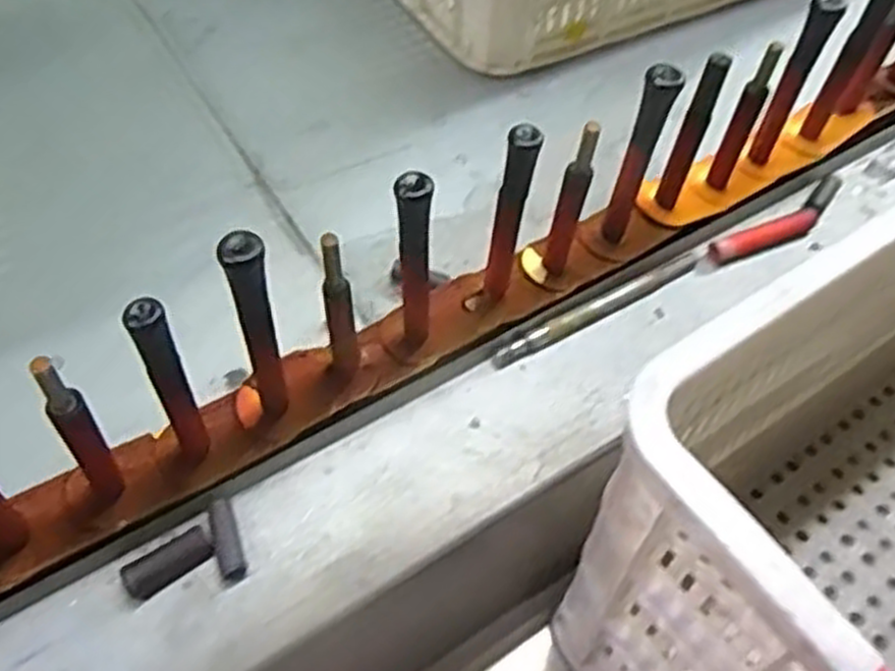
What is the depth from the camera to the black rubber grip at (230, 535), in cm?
44.3
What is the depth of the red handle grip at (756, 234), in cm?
60.3
